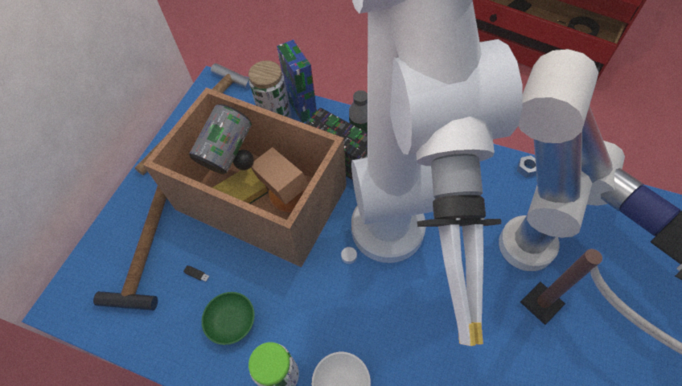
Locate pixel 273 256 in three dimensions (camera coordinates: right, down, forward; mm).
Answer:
(-131, 125, 912)

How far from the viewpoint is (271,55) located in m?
2.04

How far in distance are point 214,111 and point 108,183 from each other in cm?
42.6

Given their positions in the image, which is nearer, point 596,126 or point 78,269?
point 596,126

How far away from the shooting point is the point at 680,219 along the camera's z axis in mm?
736

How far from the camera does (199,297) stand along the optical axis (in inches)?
34.49

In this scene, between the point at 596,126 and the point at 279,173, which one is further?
the point at 279,173

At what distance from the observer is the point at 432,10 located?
43.1 centimetres

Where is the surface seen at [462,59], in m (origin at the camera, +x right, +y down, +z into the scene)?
(0.121, -0.132, 0.463)

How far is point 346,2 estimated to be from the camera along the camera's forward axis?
2.21 metres

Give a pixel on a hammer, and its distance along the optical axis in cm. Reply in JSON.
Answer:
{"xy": [137, 265], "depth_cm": 88.7}

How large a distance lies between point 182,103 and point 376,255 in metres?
0.61

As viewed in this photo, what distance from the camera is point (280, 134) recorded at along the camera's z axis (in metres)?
0.91

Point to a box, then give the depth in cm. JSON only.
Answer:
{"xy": [279, 175], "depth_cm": 86.2}

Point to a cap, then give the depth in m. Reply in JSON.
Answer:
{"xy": [349, 255], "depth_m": 0.894}

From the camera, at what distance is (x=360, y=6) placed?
43.6cm

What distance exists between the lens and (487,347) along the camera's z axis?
810 mm

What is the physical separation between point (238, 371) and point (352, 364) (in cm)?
19.8

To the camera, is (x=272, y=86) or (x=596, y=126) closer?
(x=596, y=126)

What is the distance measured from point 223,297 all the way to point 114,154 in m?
0.48
